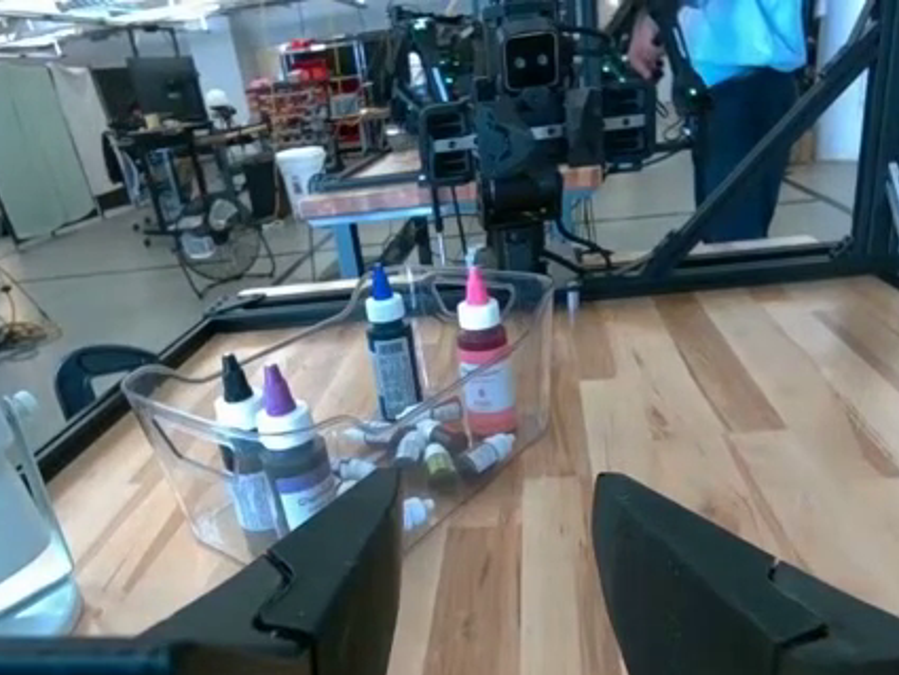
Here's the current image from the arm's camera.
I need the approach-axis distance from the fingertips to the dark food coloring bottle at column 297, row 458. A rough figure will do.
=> 23 centimeters
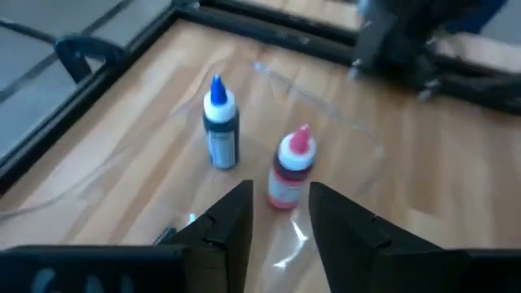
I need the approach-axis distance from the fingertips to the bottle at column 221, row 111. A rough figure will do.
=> 13 centimeters
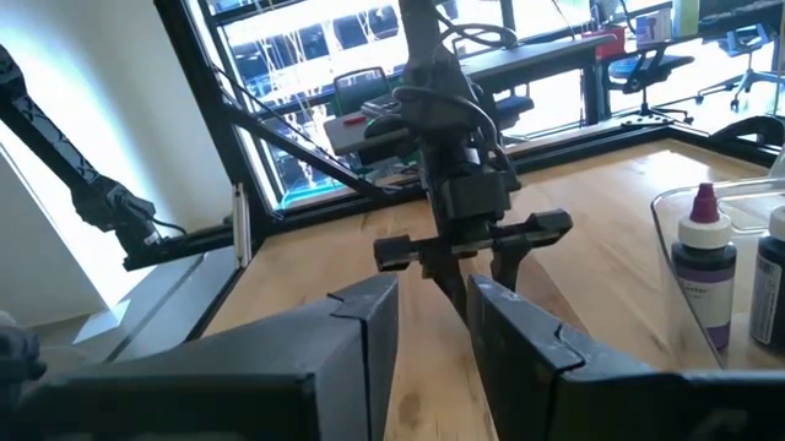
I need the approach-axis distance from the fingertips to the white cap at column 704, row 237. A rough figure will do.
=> 14 centimeters
